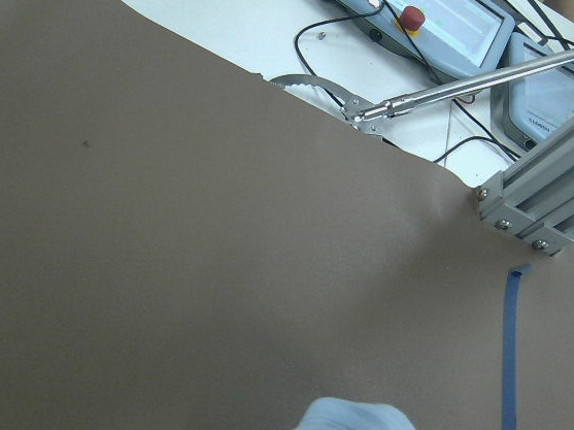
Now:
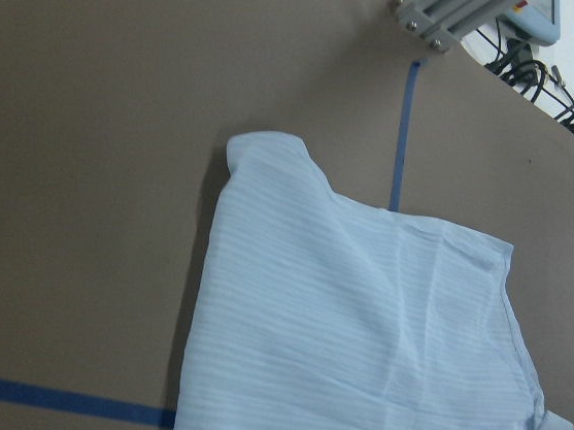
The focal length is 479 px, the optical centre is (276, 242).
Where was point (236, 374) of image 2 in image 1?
out of view
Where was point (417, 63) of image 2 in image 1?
[517, 272]
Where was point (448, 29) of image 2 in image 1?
[556, 226]
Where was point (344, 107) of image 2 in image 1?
[414, 343]
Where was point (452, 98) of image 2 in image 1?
out of view
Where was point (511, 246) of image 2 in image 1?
out of view
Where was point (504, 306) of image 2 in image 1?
out of view
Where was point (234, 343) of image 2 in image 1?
out of view
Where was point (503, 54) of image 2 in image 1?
out of view
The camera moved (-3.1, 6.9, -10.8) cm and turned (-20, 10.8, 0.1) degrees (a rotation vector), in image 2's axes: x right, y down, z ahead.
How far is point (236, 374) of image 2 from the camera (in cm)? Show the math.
Same point in image 1: out of view, so can't triangulate
Depth by eye ≈ 28.9 cm
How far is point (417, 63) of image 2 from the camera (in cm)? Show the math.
Same point in image 1: (517, 272)
Lens distortion: small
With the camera's turn undone = (517, 272) rotated by (20, -10.8, -0.1) degrees = (419, 104)
Parallax in y = 104 − 63 = 41 px
Pixels from centre = 104 − 242 = -138 px
Depth = (focal length × move down − pixels from centre × move ahead) / parallax = (479 × 6.9 − (-138) × (-10.8)) / 41 = (3305.1 − 1490.4) / 41 = 1814.7 / 41 = 44.3 cm
